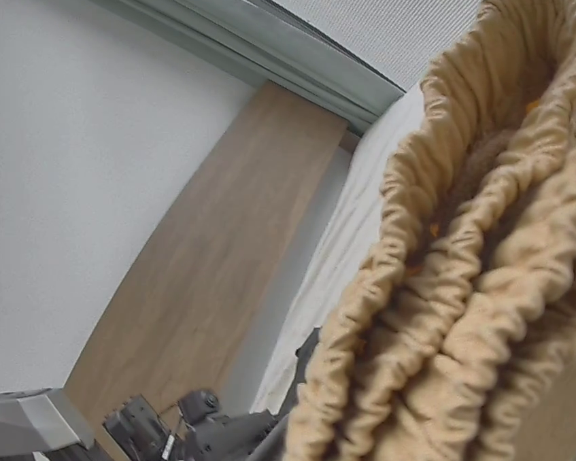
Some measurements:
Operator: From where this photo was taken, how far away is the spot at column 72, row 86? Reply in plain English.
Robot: Roughly 1.21 meters.
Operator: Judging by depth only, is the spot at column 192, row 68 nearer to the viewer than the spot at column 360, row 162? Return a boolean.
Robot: false
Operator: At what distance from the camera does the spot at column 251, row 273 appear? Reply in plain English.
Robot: Close to 1.11 meters.
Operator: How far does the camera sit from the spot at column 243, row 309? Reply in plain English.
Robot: The depth is 1.06 meters.
